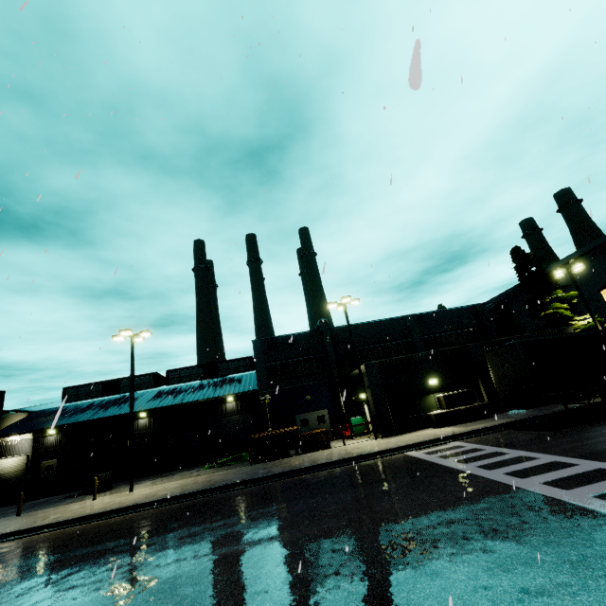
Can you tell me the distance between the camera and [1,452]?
28156 millimetres

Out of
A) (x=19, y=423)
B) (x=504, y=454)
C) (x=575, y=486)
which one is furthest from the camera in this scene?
(x=19, y=423)

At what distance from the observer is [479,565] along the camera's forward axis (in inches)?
194

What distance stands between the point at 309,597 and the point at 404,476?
7.16 metres

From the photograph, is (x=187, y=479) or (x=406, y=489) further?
(x=187, y=479)

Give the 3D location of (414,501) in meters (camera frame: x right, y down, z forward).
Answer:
(3.07, 5.47, 8.35)

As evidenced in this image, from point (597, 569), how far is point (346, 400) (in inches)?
941

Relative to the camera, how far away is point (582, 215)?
46219 millimetres

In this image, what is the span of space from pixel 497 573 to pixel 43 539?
16.3m

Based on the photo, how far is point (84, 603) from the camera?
6.24 metres

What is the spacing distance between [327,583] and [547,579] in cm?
334

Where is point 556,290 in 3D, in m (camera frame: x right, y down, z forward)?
(22.91, -1.16, 27.41)

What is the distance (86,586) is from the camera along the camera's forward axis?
7027 mm

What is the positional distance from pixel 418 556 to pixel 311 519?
380 cm

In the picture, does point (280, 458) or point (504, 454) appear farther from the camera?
point (280, 458)

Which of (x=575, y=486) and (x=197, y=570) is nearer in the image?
(x=197, y=570)

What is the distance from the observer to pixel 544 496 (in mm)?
7027

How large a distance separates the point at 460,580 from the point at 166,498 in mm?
13975

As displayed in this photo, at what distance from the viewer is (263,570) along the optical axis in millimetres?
6156

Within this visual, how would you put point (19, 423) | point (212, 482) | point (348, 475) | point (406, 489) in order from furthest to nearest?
point (19, 423) > point (212, 482) > point (348, 475) > point (406, 489)

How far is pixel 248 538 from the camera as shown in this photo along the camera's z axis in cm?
803

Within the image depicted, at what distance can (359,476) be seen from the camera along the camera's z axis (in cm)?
1228

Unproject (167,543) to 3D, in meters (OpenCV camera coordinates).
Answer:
(-3.96, 7.01, 8.82)
